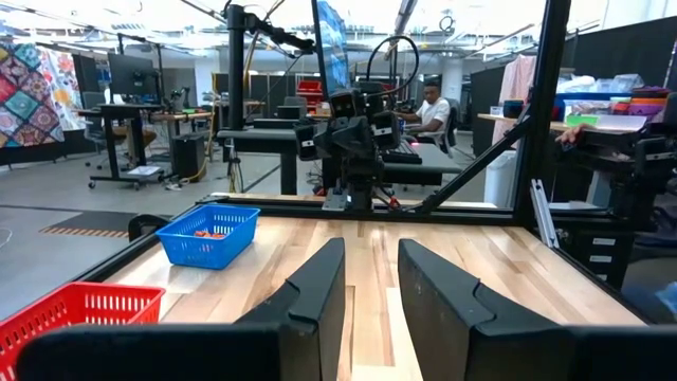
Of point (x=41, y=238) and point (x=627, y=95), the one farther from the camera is point (x=41, y=238).
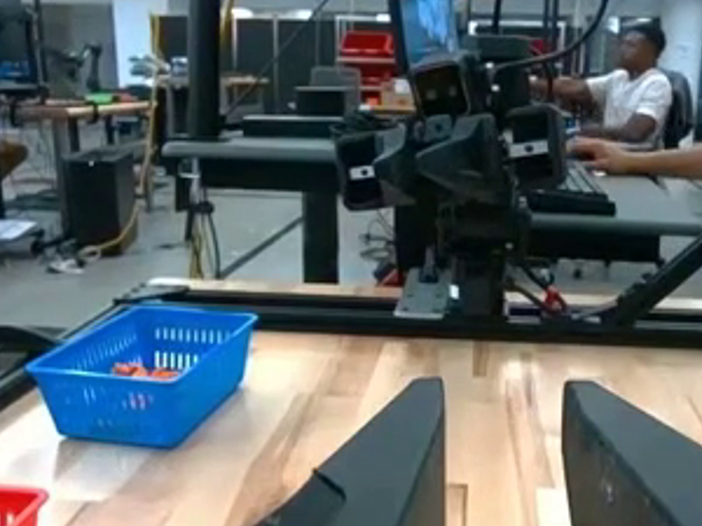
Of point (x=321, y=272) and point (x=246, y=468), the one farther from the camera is point (x=321, y=272).
